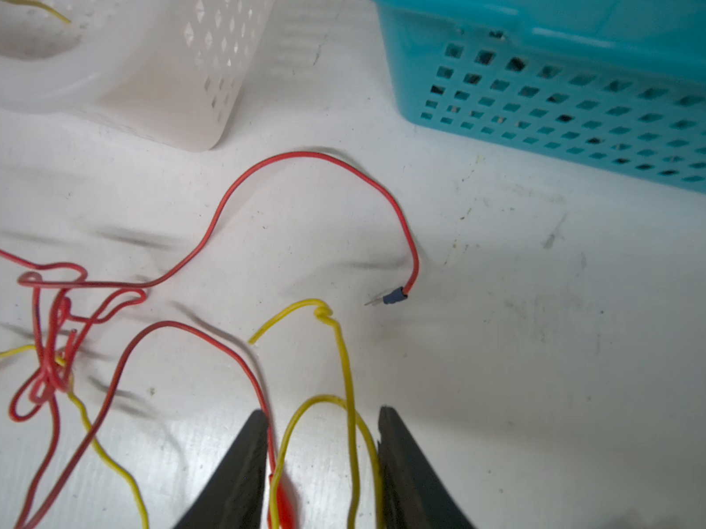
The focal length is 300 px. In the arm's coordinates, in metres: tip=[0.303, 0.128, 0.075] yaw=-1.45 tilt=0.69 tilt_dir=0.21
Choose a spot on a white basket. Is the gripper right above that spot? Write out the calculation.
White basket: at (79, 67)
Spot straight below the gripper: (329, 386)
Gap right in the image ~ -0.060 m
Gap up in the image ~ 0.092 m
Image right, in the arm's axes = (cos(yaw), sin(yaw)) = (cos(-1.45), sin(-1.45)) = (0.121, -0.993)
Image up, in the arm's axes = (-sin(yaw), cos(yaw)) = (0.993, 0.121)
Move = gap right * image right + gap up * image up = -0.060 * (0.121, -0.993) + 0.092 * (0.993, 0.121) = (0.084, 0.071) m
Target = tip + move = (0.303, 0.128) + (0.084, 0.071) = (0.387, 0.199) m
Distance to move = sqrt(0.084**2 + 0.071**2) = 0.110 m
Lined up (within 0.02 m)? 0.110 >= 0.02, so no
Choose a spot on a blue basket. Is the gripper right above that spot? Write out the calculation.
Blue basket: at (602, 83)
Spot straight below the gripper: (329, 386)
Gap right in the image ~ 0.094 m
Gap up in the image ~ 0.100 m
Image right, in the arm's axes = (cos(yaw), sin(yaw)) = (cos(-1.45), sin(-1.45)) = (0.121, -0.993)
Image up, in the arm's axes = (-sin(yaw), cos(yaw)) = (0.993, 0.121)
Move = gap right * image right + gap up * image up = 0.094 * (0.121, -0.993) + 0.100 * (0.993, 0.121) = (0.111, -0.081) m
Target = tip + move = (0.303, 0.128) + (0.111, -0.081) = (0.414, 0.047) m
Distance to move = sqrt(0.111**2 + (-0.081)**2) = 0.137 m
Lined up (within 0.02 m)? 0.137 >= 0.02, so no
